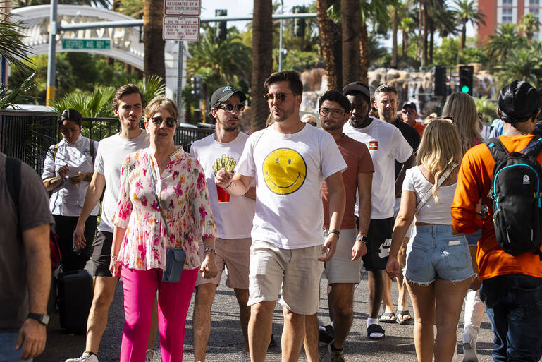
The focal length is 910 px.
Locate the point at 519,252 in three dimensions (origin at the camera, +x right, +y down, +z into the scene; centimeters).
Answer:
(128, 37, 469)

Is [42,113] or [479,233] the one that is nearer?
[479,233]

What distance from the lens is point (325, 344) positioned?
782cm

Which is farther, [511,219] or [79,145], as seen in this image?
[79,145]

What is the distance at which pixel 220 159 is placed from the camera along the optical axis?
665cm

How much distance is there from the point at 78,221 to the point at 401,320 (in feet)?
11.6

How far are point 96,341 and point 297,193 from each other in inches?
71.0

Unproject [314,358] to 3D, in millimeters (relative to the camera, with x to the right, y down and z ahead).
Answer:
(303, 1228, 6348)

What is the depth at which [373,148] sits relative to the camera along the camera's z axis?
26.2 ft

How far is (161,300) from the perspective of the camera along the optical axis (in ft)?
18.3

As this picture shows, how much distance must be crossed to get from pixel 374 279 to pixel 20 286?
4357 millimetres

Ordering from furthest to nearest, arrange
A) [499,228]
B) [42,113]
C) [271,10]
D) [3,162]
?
[271,10]
[42,113]
[499,228]
[3,162]

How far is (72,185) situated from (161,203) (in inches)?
117

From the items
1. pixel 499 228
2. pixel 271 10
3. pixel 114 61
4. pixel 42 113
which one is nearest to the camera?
pixel 499 228

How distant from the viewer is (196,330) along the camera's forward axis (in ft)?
20.9

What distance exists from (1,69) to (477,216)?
9080 millimetres

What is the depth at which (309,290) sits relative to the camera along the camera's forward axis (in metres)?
5.83

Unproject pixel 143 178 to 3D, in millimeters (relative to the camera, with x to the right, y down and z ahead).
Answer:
(-760, -17, 5489)

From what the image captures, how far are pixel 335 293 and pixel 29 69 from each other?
213 inches

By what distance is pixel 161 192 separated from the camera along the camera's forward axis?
5.45 meters

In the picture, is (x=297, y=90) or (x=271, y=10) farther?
(x=271, y=10)

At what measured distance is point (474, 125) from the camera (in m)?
6.68

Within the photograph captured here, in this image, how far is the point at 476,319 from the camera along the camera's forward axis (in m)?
6.73
